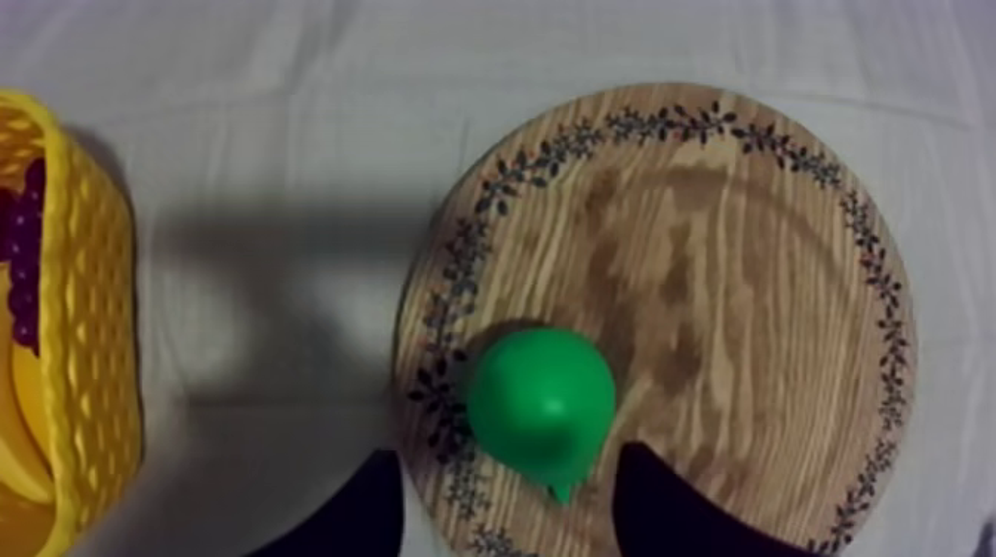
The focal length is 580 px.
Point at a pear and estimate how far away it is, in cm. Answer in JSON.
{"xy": [541, 396], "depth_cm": 25.6}
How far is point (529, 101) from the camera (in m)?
0.310
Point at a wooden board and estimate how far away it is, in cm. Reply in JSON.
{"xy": [740, 297], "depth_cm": 30.4}
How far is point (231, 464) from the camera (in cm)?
28.8
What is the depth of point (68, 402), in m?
0.183
